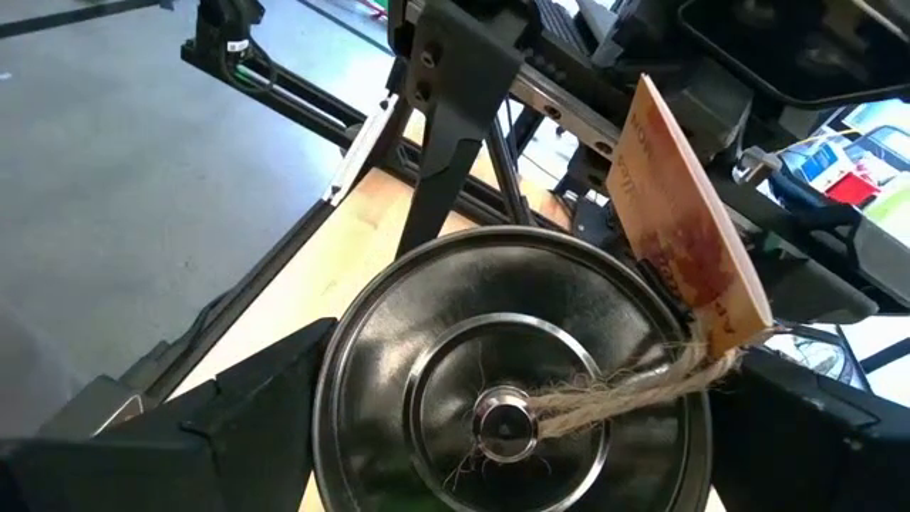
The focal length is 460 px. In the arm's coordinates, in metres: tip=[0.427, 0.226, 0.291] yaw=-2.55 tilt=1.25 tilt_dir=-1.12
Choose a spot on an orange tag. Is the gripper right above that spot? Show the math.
Orange tag: at (677, 225)
Spot straight below the gripper: (508, 333)
Error right in the image: about 0.012 m
Error up in the image: about -0.004 m
Image right, in the arm's axes = (cos(yaw), sin(yaw)) = (cos(-2.55), sin(-2.55)) = (-0.830, -0.558)
Image up, in the arm's axes = (-sin(yaw), cos(yaw)) = (0.558, -0.830)
Move = error right * image right + error up * image up = 0.012 * (-0.830, -0.558) + (-0.004) * (0.558, -0.830) = (-0.012, -0.003) m
Target = tip + move = (0.427, 0.226) + (-0.012, -0.003) = (0.415, 0.223) m
Distance to move = sqrt((-0.012)^2 + (-0.003)^2) = 0.012 m
Lined up (within 0.02 m)? 0.012 < 0.02, so yes
